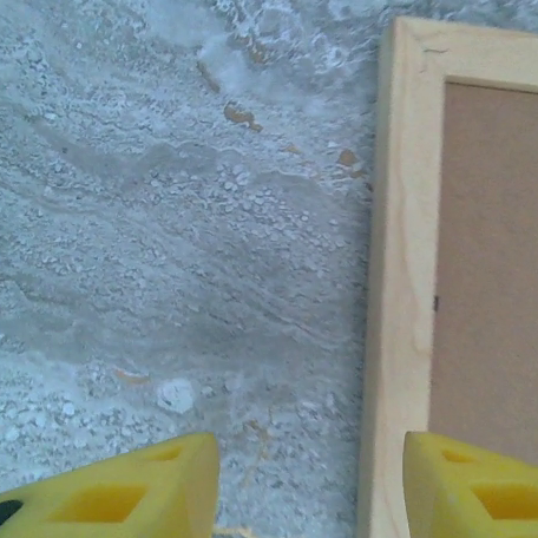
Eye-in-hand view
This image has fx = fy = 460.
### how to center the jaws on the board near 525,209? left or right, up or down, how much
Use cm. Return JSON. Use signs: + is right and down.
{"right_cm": 6.8, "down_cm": -3.0}

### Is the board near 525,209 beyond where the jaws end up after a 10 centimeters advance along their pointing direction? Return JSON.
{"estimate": false}

